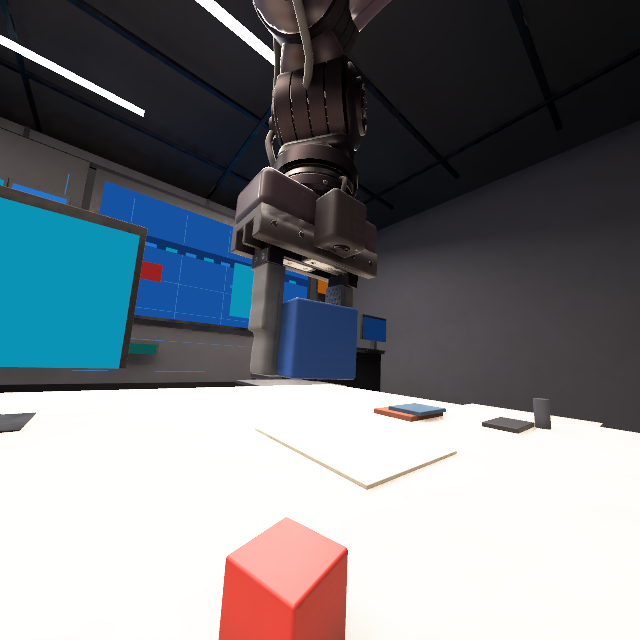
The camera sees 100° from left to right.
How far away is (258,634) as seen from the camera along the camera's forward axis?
151 millimetres

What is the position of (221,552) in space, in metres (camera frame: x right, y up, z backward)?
(-0.096, -0.227, -0.259)

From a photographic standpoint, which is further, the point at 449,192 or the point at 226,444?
the point at 449,192

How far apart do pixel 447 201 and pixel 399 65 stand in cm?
295.4

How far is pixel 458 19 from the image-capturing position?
8.305 feet

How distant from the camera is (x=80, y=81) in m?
3.06

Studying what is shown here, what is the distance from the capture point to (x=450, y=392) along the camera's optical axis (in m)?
4.81

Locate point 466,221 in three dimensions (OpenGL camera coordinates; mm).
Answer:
(2748, 1848, -4992)

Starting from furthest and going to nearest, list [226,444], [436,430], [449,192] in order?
1. [449,192]
2. [436,430]
3. [226,444]

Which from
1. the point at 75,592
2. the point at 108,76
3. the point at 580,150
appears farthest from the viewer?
the point at 580,150

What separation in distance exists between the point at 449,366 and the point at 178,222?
5.60m

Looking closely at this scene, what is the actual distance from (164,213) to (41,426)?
5043 millimetres

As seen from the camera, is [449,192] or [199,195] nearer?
[449,192]

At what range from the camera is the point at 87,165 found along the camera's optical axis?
4143 mm

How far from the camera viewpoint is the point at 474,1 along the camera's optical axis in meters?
2.40

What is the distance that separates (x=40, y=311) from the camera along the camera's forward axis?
2.209 feet

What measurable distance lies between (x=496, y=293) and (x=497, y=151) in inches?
85.52

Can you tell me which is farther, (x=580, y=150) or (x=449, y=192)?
(x=449, y=192)

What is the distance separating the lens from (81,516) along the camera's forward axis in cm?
30.3

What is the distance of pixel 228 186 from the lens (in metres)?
5.23

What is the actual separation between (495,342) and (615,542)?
4788 mm

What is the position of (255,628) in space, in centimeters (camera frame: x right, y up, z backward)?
(-3.7, -17.7, -15.3)

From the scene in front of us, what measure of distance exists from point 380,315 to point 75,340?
5933 millimetres
